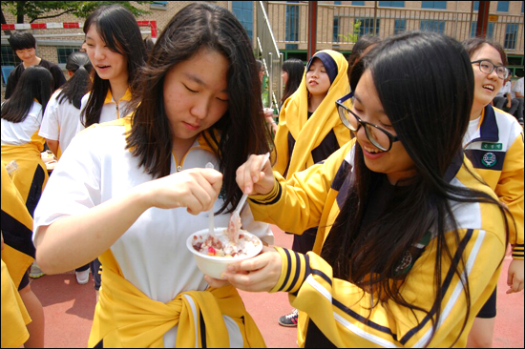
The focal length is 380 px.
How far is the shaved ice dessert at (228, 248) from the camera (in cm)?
106.9
